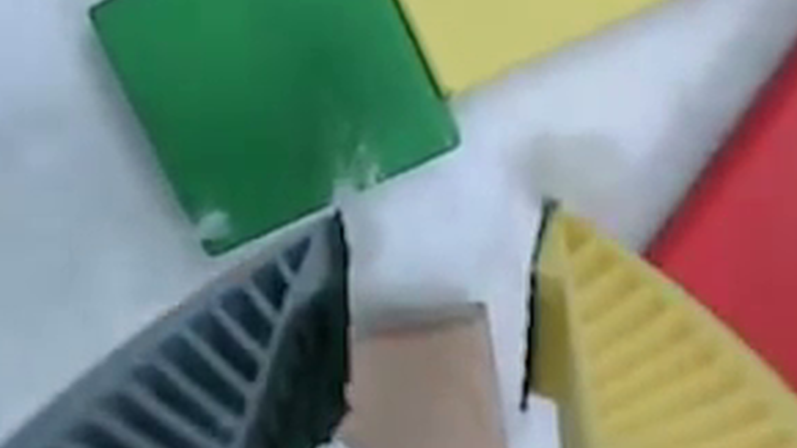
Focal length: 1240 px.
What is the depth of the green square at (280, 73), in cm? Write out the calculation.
Physical span ≈ 3.6 cm
Endpoints: (147, 139), (403, 13)
Span in pixels = √((403 - 147)² + (139 - 13)²) = 285 px
Distance = focal length × physical span / span in pixels = 1240 × 3.6 / 285 = 15.7 cm
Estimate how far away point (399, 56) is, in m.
0.16
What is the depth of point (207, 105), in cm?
15.7
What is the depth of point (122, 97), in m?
0.17
